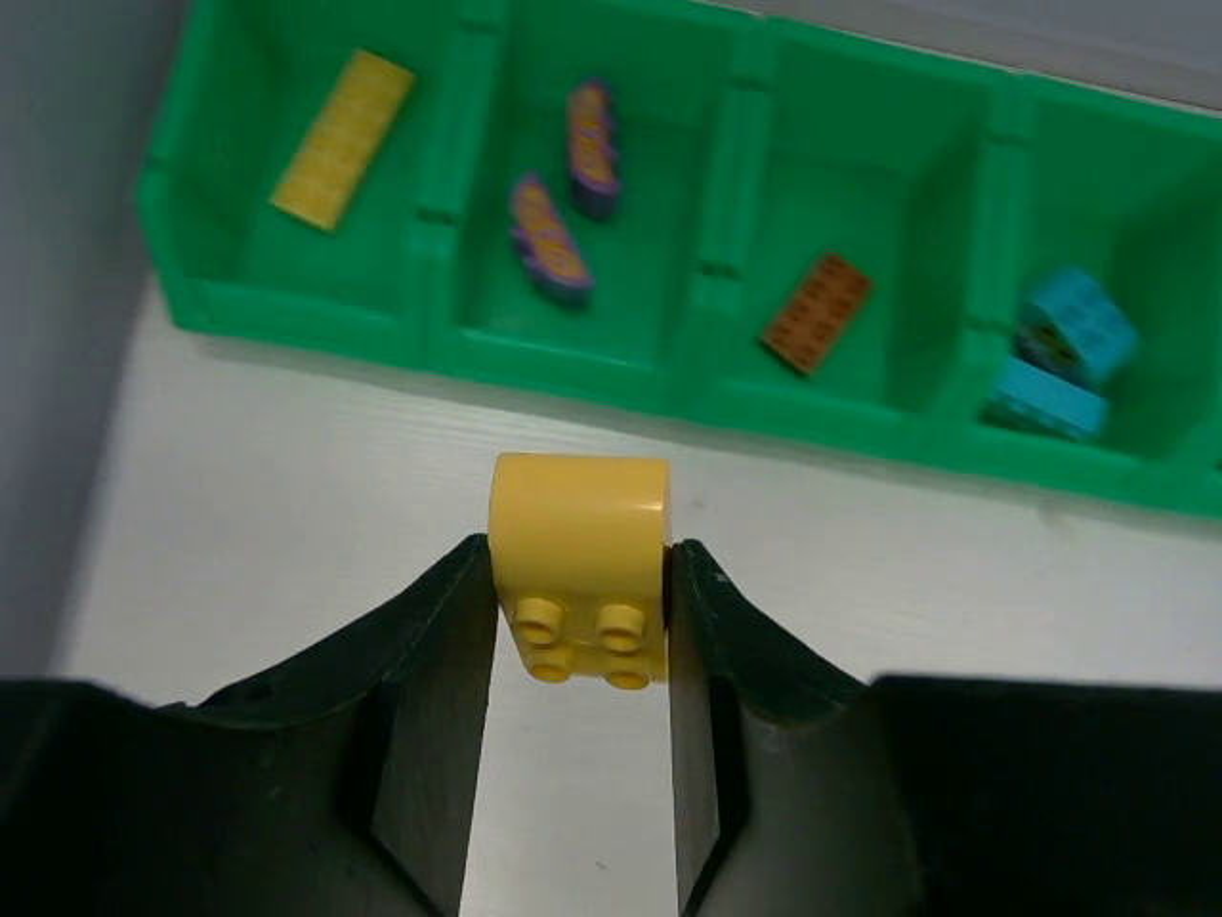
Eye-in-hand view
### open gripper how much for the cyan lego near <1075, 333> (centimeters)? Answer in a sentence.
The real width of the cyan lego near <1075, 333> is roughly 5.8 centimeters.

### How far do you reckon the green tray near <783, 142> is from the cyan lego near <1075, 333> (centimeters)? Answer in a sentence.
The Euclidean distance from the green tray near <783, 142> to the cyan lego near <1075, 333> measures 17.9 centimeters.

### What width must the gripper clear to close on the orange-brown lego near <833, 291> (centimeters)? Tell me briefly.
In reality, the orange-brown lego near <833, 291> is 3.2 centimeters wide.

